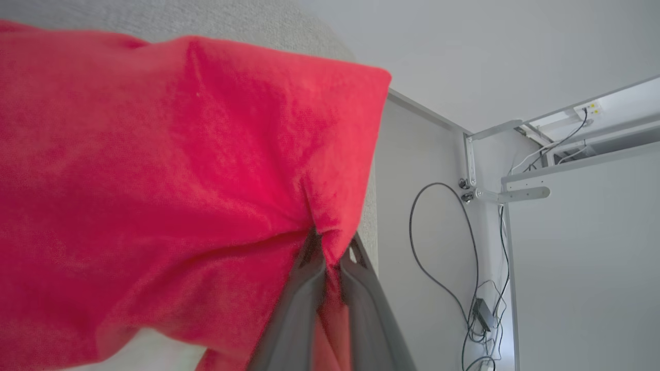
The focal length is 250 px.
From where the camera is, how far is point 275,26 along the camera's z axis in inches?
9.89

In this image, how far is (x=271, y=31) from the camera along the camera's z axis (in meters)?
0.246

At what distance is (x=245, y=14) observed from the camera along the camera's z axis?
0.757ft

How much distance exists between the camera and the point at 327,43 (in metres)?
0.301
